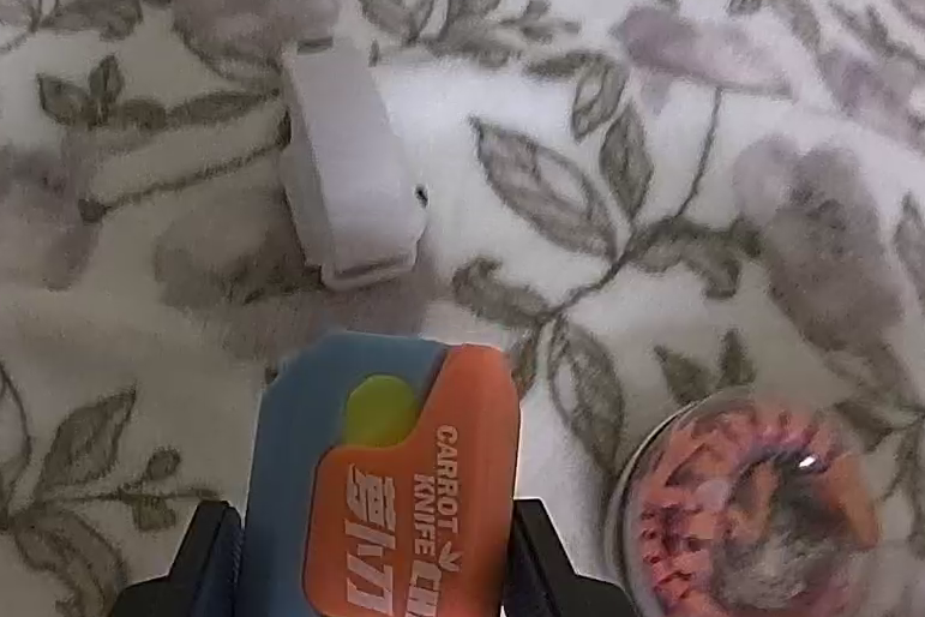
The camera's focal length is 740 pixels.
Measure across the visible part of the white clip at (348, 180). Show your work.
Physical size ~ 6.2 cm
Edges: (304, 46), (382, 281)
Apparent size = sqrt((382 - 304)**2 + (281 - 46)**2) = 248 px
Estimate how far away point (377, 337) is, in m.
0.111
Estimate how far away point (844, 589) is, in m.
0.137
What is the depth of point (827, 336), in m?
0.189
